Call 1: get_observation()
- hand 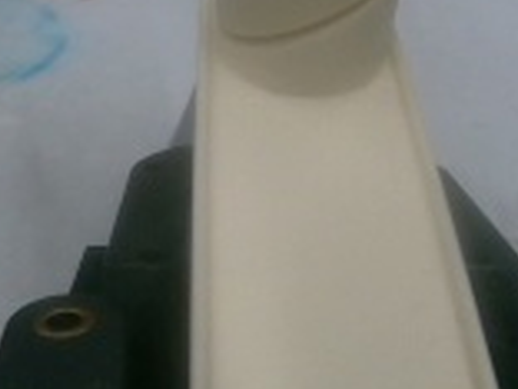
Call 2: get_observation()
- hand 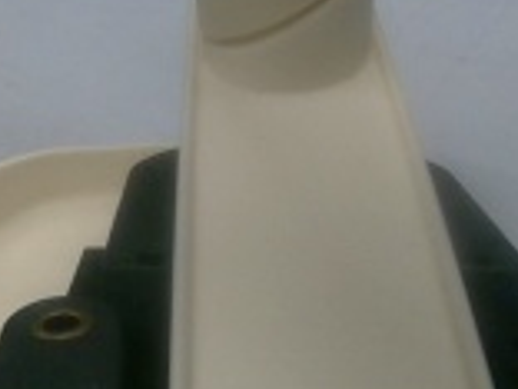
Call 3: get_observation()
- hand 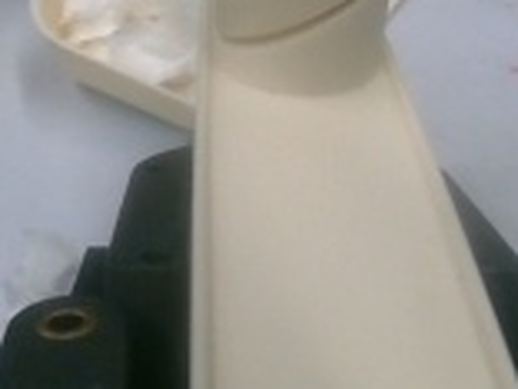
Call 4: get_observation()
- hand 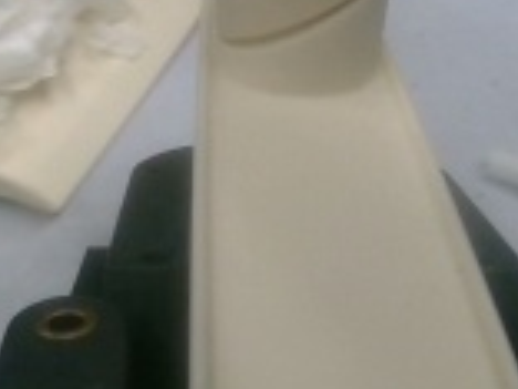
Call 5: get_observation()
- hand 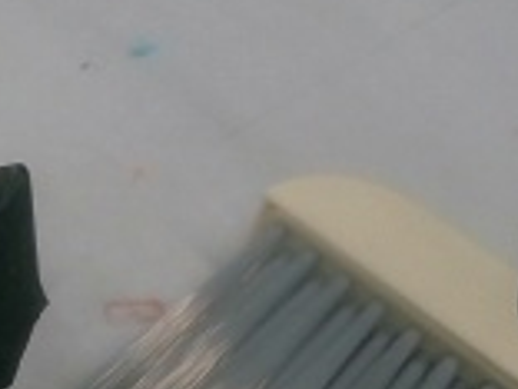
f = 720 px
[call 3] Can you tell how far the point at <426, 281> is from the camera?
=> 7.8 centimetres
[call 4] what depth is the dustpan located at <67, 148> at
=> 23.3 centimetres
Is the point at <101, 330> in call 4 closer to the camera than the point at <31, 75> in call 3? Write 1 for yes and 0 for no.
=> 1
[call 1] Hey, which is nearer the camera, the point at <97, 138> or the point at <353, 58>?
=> the point at <353, 58>
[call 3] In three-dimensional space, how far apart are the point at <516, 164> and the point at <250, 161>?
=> 12.4 centimetres
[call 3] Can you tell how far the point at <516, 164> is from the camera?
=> 19.6 centimetres
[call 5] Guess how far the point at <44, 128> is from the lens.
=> 20.1 centimetres
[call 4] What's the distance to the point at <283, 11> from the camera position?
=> 10.3 centimetres
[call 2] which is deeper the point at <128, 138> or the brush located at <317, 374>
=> the point at <128, 138>
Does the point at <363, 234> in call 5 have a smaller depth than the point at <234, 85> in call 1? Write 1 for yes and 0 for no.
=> 0
